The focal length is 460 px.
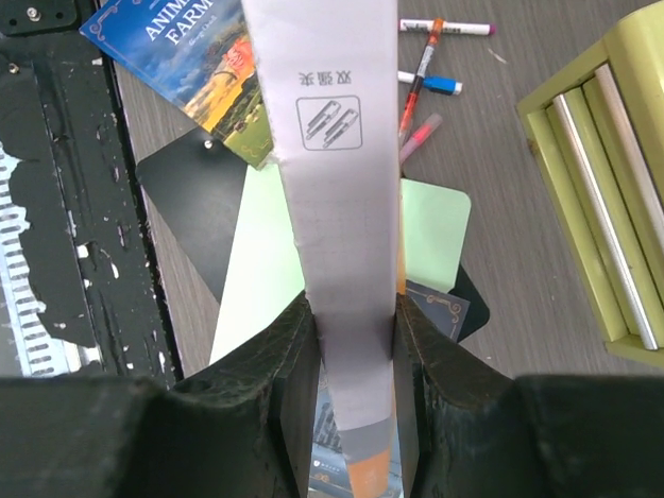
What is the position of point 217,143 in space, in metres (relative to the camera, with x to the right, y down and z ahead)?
(-0.107, -0.099, 0.440)

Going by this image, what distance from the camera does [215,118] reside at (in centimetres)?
42.7

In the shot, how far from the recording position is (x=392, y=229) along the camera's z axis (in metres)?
0.098

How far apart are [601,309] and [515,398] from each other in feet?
1.587

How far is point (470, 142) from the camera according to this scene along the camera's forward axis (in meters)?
0.459

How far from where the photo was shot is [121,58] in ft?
1.430

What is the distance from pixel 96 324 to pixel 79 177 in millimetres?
137

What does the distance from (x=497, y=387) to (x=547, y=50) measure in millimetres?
499

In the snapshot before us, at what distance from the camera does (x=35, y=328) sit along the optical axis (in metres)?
0.433

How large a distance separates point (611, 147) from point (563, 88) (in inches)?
2.55

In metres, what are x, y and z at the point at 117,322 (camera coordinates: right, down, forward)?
(-0.197, 0.068, 0.437)

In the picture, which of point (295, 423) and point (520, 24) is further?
point (520, 24)

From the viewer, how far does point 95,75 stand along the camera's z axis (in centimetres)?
44.6

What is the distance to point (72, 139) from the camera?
0.443 meters

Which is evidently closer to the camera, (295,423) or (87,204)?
(295,423)

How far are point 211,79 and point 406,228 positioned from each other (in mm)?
229

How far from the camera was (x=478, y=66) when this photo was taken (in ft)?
1.519

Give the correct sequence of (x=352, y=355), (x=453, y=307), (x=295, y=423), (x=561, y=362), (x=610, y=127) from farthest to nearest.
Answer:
(x=561, y=362) → (x=453, y=307) → (x=610, y=127) → (x=352, y=355) → (x=295, y=423)

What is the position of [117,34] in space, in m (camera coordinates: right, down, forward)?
(-0.198, -0.199, 0.438)

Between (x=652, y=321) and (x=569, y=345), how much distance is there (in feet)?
0.297

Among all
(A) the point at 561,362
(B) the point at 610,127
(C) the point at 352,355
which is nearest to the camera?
(C) the point at 352,355

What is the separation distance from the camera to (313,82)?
7.3 centimetres

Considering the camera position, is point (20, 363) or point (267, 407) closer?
point (267, 407)
